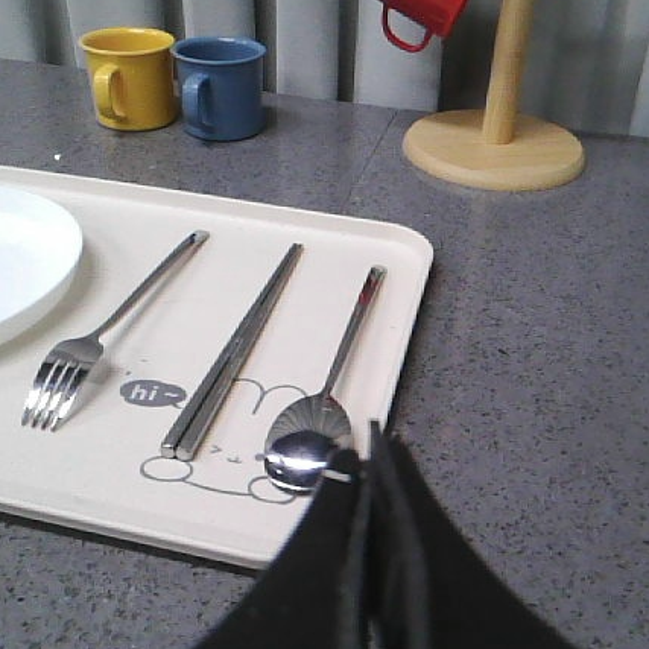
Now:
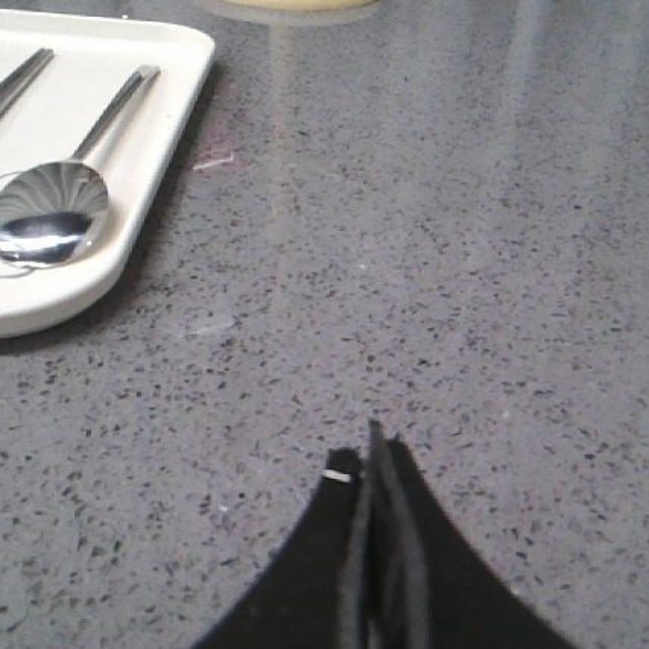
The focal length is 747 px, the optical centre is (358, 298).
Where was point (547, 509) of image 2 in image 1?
out of view
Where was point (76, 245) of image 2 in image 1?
hidden
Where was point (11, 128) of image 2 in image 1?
[273, 334]
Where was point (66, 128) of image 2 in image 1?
[314, 337]
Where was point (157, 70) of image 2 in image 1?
[384, 272]
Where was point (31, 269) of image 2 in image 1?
[292, 495]
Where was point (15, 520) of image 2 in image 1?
out of view
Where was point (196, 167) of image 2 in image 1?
[413, 388]
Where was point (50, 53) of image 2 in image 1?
[301, 248]
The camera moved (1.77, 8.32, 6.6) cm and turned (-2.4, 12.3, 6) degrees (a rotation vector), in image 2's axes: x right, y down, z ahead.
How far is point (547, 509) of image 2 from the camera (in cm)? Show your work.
Match in image 1: out of view, so can't triangulate
Depth ≈ 17.6 cm
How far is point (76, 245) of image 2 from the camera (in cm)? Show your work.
Match in image 1: hidden, so can't triangulate
Depth ≈ 24.2 cm
